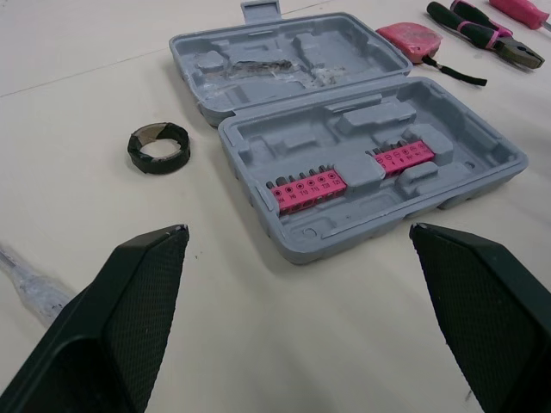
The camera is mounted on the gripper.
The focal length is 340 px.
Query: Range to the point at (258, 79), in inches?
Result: 12.1 inches.
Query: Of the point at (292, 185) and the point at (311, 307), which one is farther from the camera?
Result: The point at (292, 185) sits farther back.
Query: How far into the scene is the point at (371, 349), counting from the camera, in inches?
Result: Maybe 6.7 inches.
